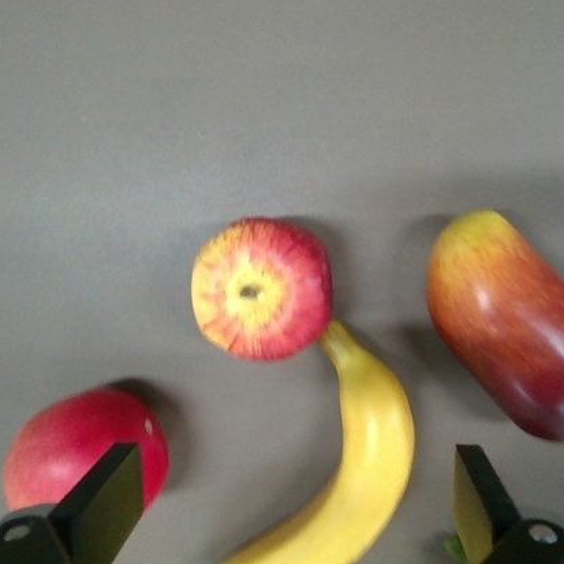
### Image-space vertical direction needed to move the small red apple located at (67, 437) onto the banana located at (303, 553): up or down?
down

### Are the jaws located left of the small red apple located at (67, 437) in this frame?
no

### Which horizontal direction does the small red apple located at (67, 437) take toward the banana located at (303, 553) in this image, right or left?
right

